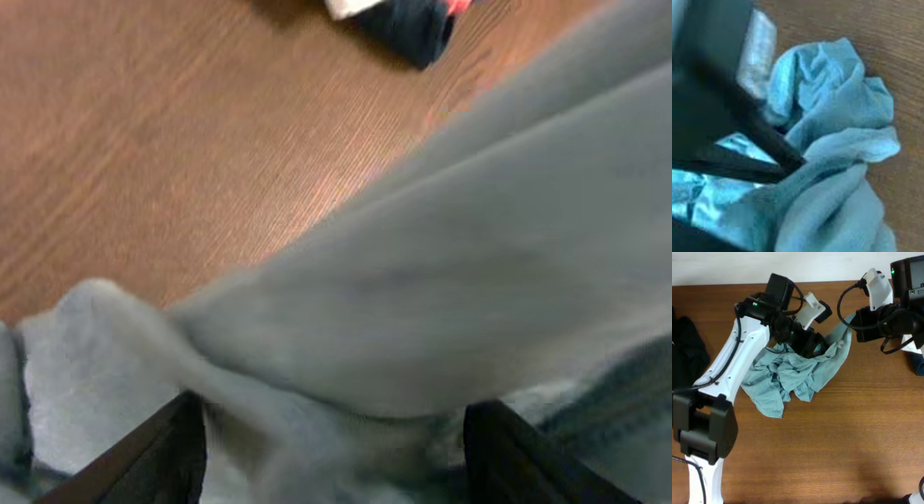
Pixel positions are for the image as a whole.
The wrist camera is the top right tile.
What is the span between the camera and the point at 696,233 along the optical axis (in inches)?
6.62

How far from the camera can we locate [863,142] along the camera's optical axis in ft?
1.148

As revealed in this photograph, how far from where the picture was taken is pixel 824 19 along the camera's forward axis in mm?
436

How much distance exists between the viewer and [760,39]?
137 millimetres

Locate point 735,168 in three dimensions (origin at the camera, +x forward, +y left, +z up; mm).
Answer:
(228, 29, -20)

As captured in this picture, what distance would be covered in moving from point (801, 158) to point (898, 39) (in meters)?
0.221

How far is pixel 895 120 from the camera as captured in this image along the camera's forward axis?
38.7cm

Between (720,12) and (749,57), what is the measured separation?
0.54 inches

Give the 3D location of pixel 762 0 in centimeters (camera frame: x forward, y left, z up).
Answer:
(46.6, 3.2, 11.8)

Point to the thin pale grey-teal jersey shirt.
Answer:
(824, 251)

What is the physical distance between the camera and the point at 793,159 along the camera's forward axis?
0.217m

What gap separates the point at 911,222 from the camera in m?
0.361

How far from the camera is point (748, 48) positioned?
0.131 meters

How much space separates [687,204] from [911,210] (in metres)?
0.182

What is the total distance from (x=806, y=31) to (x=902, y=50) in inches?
3.62
